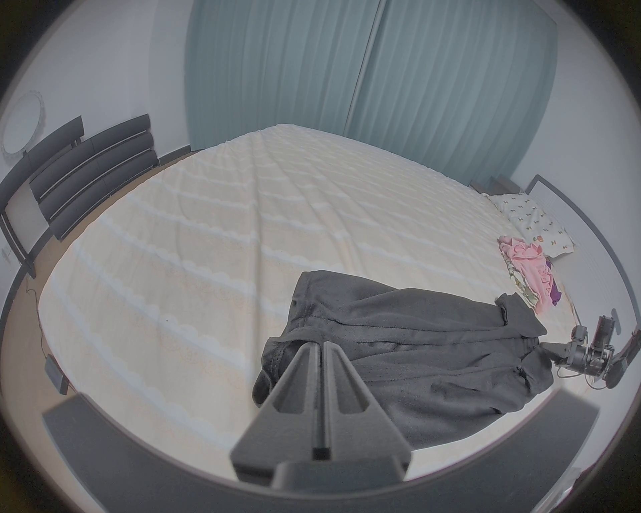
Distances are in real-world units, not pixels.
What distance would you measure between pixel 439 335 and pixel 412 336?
48 millimetres

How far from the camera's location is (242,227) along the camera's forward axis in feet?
0.894

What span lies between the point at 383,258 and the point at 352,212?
0.421ft

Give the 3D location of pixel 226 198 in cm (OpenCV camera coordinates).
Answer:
(-19.1, -11.9, 32.1)

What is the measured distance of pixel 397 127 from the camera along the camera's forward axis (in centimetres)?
110.7

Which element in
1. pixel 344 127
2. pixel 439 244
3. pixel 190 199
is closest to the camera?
pixel 190 199

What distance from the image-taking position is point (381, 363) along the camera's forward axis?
0.525 ft

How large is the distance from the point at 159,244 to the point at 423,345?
404 mm

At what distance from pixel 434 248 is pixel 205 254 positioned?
17.25 inches

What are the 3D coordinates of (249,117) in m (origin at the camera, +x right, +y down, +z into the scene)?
(-0.643, -1.284, 1.260)

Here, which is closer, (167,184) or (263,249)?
(263,249)

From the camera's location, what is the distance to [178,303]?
0.167 meters

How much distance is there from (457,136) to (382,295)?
1685 millimetres

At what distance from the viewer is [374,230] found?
33.7 cm

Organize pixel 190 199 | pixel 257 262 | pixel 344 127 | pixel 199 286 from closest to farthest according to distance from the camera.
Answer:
pixel 199 286 → pixel 257 262 → pixel 190 199 → pixel 344 127

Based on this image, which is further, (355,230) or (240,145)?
(240,145)

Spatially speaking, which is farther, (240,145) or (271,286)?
(240,145)

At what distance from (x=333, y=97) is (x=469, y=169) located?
1365 millimetres

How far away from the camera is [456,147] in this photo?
1065 mm

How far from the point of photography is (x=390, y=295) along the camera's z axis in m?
0.203

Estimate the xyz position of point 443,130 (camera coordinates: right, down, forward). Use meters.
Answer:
(1.001, -1.016, 1.012)

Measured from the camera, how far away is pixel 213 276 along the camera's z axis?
0.204m

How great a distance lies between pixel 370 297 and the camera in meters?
0.202
